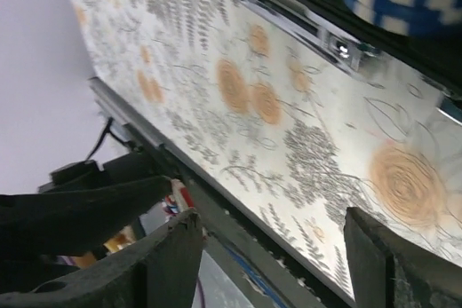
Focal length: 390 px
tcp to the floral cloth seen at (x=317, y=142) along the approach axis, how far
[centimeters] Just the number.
6.6
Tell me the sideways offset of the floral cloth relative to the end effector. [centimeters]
right by 2.4
